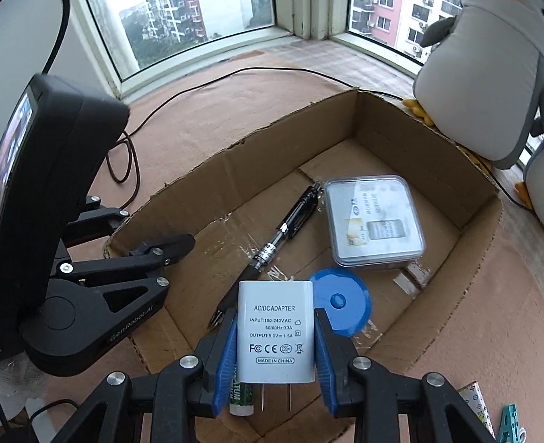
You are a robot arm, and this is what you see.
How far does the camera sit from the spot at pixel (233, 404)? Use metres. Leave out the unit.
0.122

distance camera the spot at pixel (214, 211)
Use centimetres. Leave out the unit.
20.1

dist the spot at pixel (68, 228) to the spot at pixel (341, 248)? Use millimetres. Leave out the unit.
180

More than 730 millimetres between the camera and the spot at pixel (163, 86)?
no

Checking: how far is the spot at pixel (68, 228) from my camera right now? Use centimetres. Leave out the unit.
11.5

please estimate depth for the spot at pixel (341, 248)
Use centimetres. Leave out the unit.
16.4

